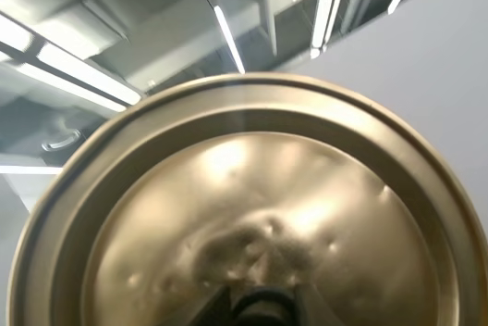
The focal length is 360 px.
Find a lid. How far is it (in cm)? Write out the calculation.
Location: (246, 181)
Edges: (31, 219), (487, 250)
Size in the image = √((487 - 31)² + (250 - 219)²) = 457 px
True size ≈ 16.4 cm
Distance from the camera = focal length × true size / size in the image = 360 × 16.4 / 457 = 12.9 cm
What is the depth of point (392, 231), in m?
0.140
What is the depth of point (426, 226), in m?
0.138
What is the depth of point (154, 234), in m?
0.137
